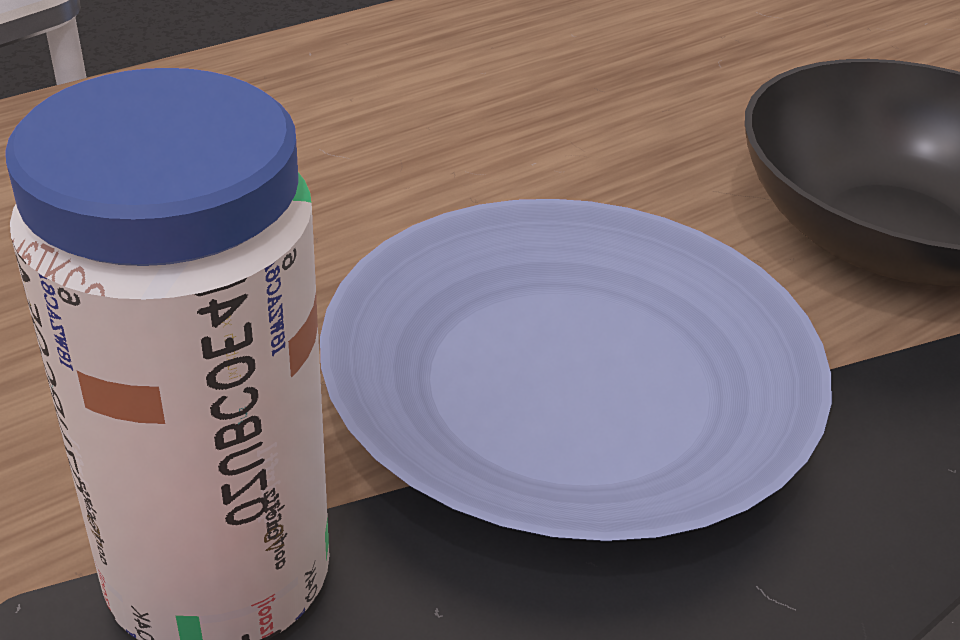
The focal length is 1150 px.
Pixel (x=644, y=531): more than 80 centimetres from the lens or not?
No.
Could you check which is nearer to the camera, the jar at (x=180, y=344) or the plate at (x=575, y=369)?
The jar.
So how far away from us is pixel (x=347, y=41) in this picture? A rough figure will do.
~61 centimetres.
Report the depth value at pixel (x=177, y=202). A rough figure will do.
~23 centimetres.
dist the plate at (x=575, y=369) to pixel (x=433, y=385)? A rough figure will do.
~5 centimetres.
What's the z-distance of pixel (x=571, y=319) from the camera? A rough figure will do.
~44 centimetres.
